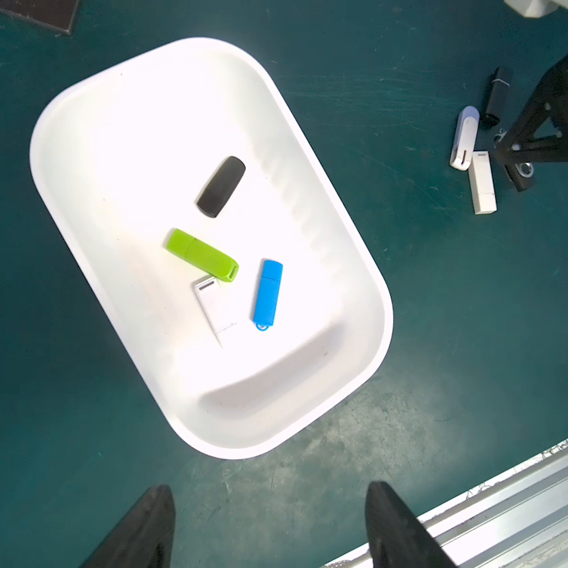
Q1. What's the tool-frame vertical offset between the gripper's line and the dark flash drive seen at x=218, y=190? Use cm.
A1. 4.4 up

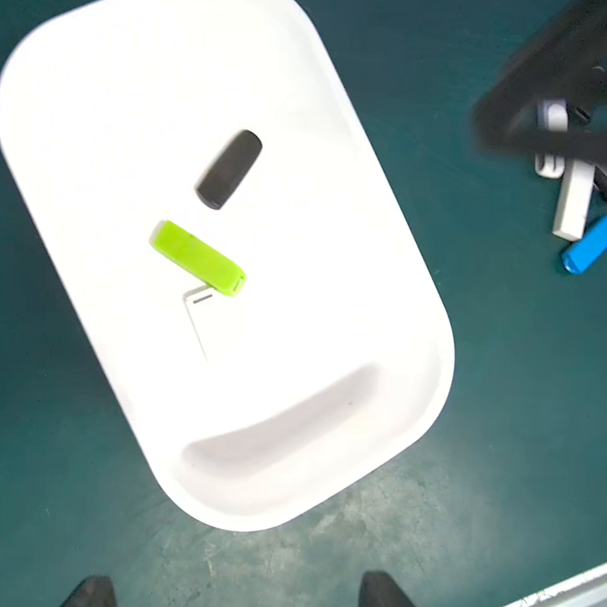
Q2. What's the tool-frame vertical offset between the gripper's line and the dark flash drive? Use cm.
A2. 5.5 up

